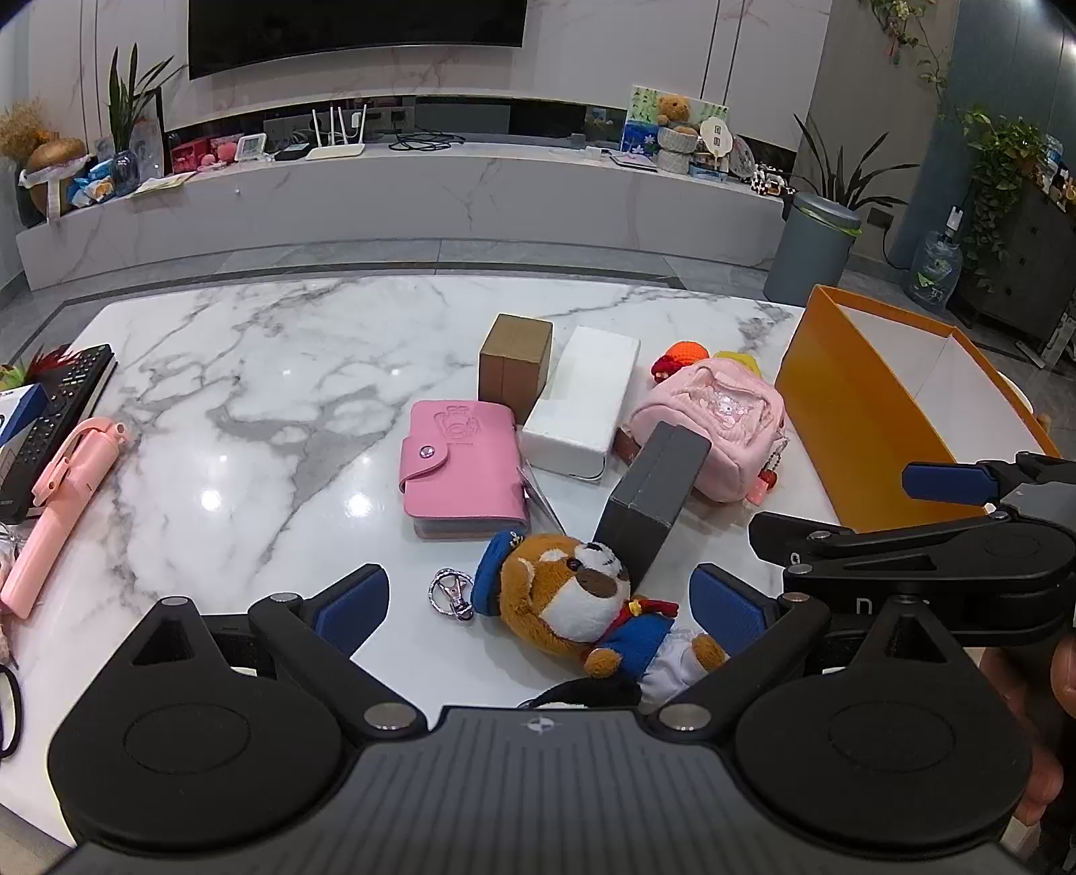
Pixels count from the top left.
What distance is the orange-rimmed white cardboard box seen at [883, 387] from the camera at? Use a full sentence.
The image puts the orange-rimmed white cardboard box seen at [883, 387] at a depth of 10.7 inches.
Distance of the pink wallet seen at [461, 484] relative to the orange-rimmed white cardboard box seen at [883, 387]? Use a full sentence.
The real-world distance between the orange-rimmed white cardboard box seen at [883, 387] and the pink wallet seen at [461, 484] is approximately 10.9 inches.
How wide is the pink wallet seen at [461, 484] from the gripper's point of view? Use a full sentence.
Side to side, the width of the pink wallet seen at [461, 484] is about 2.8 inches.
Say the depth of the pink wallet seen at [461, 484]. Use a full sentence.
The camera is separated from the pink wallet seen at [461, 484] by 11.4 inches.
